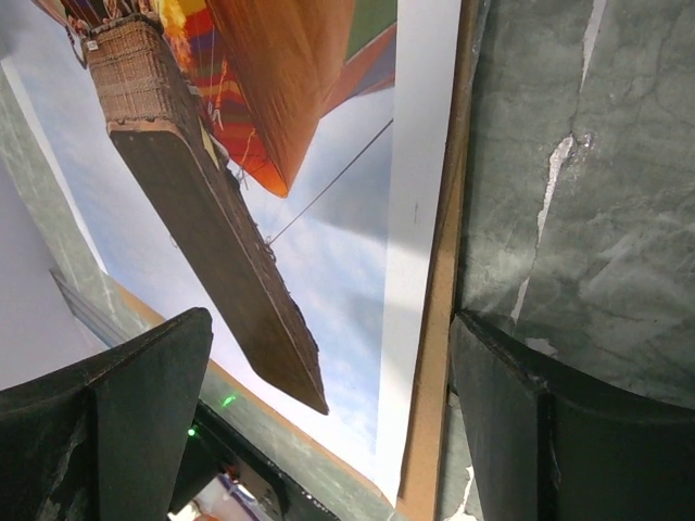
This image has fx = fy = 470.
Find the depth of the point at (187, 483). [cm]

41.1

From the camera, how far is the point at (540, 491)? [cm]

7.9

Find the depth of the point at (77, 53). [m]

0.222

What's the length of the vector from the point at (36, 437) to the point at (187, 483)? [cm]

39.8

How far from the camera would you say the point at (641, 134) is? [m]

0.091

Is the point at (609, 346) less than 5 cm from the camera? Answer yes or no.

No

